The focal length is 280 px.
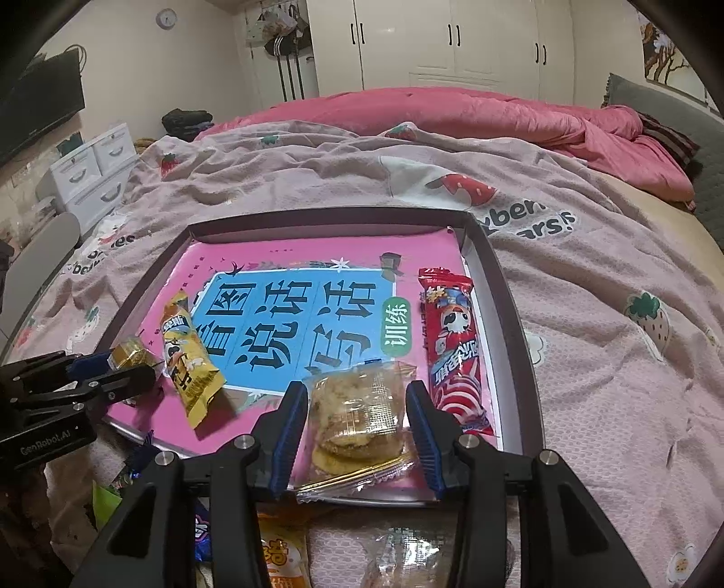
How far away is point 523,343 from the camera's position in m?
0.13

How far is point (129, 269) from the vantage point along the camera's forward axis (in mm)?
248

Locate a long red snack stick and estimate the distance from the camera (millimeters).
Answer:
(453, 344), 138 millimeters

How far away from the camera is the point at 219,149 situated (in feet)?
1.46

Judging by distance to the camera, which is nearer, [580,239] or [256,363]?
[256,363]

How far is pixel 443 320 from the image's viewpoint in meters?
0.15

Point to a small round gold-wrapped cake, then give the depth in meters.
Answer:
(129, 355), 0.136 meters

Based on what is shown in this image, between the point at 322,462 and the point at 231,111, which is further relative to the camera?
the point at 231,111

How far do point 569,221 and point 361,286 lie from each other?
0.773ft

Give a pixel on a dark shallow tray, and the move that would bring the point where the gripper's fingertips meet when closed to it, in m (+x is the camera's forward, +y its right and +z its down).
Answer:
(514,317), offset (0.017, 0.090, -0.036)

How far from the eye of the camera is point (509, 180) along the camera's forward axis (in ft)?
1.00

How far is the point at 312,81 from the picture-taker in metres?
2.15

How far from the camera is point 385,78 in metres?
1.70

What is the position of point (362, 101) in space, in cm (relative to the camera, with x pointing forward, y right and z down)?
(53.4, 0.8, -52.8)

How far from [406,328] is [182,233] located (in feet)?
0.84

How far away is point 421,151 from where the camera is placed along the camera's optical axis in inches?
13.87

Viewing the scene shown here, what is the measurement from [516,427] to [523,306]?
0.10 m

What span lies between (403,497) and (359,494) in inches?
0.71

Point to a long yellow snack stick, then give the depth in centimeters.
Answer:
[190, 362], 13.9 centimeters

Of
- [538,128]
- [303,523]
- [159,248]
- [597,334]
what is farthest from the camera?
[538,128]

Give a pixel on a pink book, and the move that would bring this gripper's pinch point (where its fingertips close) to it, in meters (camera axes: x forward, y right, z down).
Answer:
(199, 267), offset (0.119, -0.164, -0.086)

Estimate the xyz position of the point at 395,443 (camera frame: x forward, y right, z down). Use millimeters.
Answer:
(105, 15, 52)

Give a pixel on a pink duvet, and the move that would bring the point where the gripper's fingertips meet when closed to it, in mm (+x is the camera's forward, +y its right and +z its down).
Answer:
[453, 113], offset (353, 214, -498)
